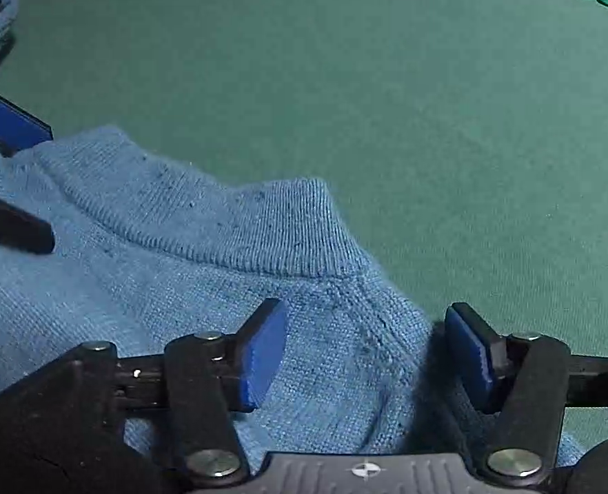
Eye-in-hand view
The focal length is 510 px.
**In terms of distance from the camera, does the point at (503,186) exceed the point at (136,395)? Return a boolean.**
true

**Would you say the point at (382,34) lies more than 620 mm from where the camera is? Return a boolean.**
false

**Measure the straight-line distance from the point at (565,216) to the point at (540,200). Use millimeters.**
12

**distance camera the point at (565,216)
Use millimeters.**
183

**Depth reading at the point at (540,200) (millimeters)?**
188

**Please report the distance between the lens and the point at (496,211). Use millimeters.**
189

